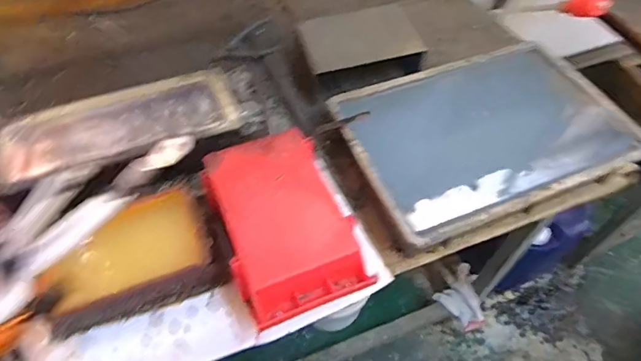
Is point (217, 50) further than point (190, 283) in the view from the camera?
Yes

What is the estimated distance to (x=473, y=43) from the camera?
38.36 inches

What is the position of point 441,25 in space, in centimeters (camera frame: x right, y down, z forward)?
(27.3, -34.9, 101.1)

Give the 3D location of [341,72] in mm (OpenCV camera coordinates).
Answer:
(38, -192, 798)

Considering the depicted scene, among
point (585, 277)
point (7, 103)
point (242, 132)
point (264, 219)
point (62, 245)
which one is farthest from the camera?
point (585, 277)

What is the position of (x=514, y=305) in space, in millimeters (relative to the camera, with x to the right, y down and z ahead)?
(631, 407, 1463)

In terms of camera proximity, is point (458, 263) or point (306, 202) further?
point (458, 263)

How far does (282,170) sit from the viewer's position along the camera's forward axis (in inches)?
23.36

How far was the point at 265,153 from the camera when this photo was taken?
60.7 centimetres

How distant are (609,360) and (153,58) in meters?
1.529

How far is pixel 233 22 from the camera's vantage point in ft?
3.016

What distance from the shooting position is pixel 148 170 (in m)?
0.363

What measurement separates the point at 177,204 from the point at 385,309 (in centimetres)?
101.8

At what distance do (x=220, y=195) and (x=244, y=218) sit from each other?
4.5 cm

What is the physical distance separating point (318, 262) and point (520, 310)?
1.187 m

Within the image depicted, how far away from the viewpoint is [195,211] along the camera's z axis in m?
0.652

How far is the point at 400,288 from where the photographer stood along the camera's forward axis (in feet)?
4.867

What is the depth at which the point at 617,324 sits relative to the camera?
4.583 ft

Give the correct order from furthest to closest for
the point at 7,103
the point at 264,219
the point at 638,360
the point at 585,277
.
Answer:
the point at 585,277 > the point at 638,360 > the point at 7,103 > the point at 264,219

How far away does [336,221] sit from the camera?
543 millimetres

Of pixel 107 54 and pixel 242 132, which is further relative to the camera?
pixel 107 54

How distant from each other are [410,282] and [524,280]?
0.364 meters

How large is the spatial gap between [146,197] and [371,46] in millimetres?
451
